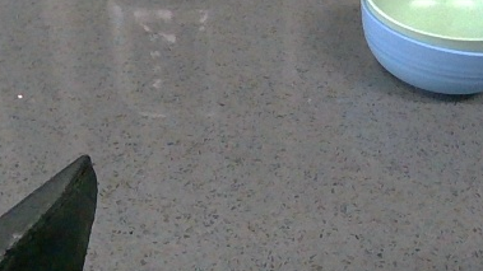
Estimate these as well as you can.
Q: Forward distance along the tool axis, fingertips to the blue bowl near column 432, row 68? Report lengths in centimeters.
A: 22.6 centimetres
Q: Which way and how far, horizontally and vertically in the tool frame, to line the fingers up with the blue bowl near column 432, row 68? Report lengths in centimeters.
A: Right: 11.3 centimetres, down: 10.5 centimetres
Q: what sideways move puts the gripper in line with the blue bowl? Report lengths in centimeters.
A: Right: 11.3 centimetres
